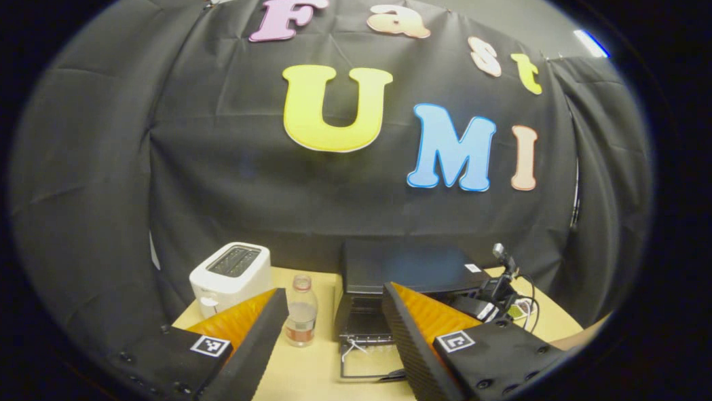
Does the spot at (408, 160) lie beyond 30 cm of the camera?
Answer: yep
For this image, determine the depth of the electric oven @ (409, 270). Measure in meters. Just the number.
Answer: 0.435
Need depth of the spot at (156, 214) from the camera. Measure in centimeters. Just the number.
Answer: 59.1
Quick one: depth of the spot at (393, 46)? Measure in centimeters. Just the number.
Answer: 58.2
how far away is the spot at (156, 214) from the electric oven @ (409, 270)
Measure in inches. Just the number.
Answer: 36.3
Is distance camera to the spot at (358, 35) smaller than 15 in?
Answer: nope
